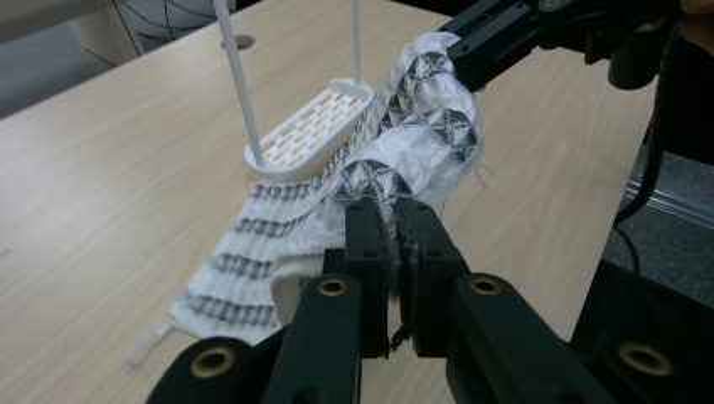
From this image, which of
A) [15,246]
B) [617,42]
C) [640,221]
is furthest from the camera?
[640,221]

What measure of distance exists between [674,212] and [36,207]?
1.50m

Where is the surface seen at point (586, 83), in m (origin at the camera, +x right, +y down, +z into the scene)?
(0.284, -0.148, 0.450)

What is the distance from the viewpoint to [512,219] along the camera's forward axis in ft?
1.03

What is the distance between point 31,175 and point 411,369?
0.40 m

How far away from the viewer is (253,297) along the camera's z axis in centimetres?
26.8

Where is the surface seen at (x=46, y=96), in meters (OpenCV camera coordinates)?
(-1.318, -0.448, 1.537)

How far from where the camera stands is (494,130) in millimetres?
393

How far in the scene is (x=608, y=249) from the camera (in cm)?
103.9

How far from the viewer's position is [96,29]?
5.157 feet

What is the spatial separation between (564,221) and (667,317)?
0.23m

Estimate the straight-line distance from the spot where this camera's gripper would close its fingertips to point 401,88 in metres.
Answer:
0.07

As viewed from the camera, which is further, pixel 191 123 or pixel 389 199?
pixel 191 123

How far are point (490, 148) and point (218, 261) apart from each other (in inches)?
11.01

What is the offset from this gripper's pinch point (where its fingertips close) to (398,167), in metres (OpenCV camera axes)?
(0.005, -0.020, 0.013)

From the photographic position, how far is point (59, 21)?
4.247 ft

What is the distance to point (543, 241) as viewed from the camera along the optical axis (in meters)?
0.30

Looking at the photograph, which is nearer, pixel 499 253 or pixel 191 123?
pixel 499 253

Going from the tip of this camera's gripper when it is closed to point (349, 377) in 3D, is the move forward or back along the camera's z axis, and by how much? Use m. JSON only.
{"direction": "back", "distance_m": 0.066}

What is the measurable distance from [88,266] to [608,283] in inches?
21.26

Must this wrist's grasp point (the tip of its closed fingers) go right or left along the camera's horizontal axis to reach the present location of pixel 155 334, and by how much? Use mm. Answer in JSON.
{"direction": "left", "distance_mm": 149}

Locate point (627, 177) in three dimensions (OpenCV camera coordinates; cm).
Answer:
(25.7, -2.4, 34.6)

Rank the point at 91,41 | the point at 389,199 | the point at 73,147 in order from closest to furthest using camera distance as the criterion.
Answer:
1. the point at 389,199
2. the point at 73,147
3. the point at 91,41

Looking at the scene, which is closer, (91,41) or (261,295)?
(261,295)

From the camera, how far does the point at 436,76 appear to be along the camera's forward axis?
0.495ft

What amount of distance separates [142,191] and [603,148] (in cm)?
45.7

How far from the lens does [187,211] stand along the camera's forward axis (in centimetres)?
32.4
